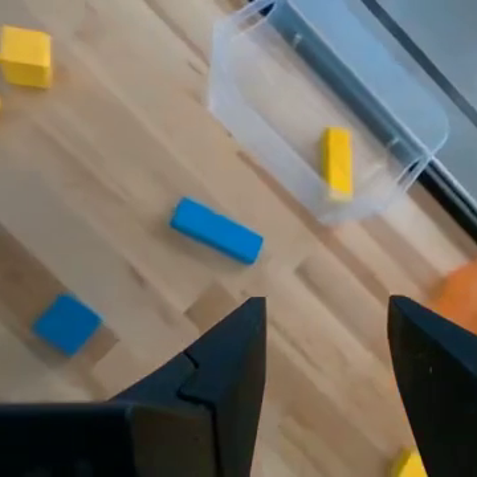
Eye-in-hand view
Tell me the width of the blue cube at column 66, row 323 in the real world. 0.032 m
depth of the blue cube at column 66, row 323 0.280 m
